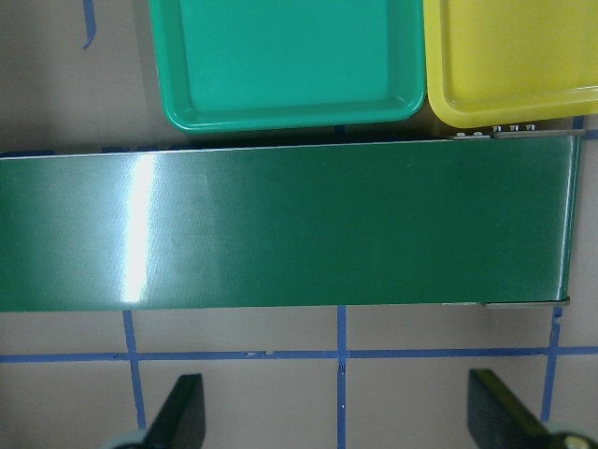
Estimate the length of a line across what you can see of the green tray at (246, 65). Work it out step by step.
True size ≈ 24.9 cm
Edges: (158, 66), (423, 66)
Size in the image = 423 - 158 = 265 px
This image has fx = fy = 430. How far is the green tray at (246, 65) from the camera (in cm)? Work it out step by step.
Distance from the camera = focal length · true size / size in the image = 430 · 24.9 / 265 = 40.4 cm
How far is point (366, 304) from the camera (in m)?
0.409
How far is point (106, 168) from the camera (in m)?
0.391
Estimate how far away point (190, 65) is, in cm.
42.9
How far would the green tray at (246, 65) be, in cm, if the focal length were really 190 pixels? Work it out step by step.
Distance from the camera = focal length · true size / size in the image = 190 · 24.9 / 265 = 17.9 cm
